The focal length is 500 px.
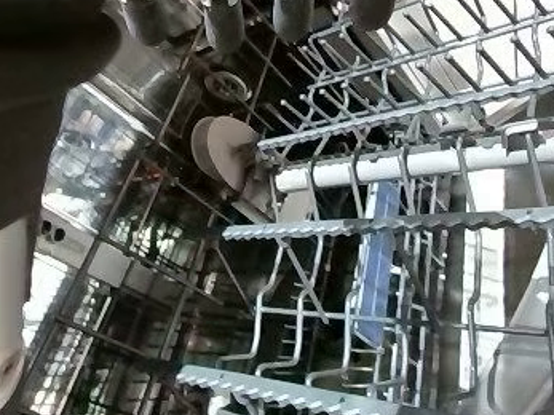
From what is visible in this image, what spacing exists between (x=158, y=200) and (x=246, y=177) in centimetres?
8.2

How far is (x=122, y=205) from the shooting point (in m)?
0.338

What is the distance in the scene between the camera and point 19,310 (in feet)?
0.241

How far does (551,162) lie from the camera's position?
1.015 ft

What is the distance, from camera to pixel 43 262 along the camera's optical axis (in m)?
0.293

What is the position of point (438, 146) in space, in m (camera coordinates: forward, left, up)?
(0.343, -0.105, 0.041)

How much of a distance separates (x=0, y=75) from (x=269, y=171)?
0.372 metres

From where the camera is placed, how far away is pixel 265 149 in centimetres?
40.4

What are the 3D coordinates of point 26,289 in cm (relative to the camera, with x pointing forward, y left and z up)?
(7.3, 3.7, -1.2)

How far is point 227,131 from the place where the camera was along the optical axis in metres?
0.409

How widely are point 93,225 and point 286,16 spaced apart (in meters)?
0.205

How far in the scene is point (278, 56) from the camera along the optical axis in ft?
1.646

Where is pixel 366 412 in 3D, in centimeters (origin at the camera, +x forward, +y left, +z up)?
(22.4, -3.6, -8.5)

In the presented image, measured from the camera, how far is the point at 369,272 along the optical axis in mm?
490

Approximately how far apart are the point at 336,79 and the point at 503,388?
292mm

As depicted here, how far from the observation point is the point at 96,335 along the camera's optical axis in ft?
1.019
